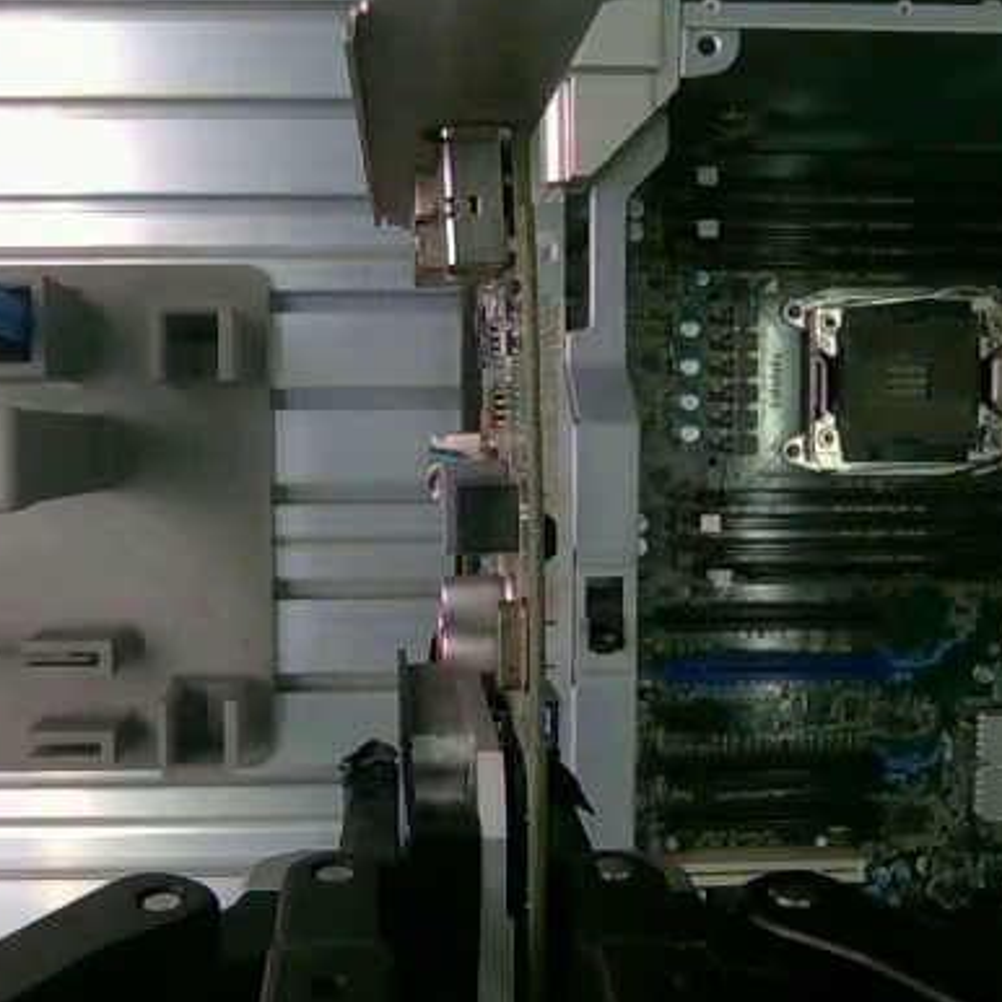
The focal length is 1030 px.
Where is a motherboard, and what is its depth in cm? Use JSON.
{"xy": [943, 471], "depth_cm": 41.1}
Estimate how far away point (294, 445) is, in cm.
42.7
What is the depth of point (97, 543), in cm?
41.9
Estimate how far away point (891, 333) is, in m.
0.409
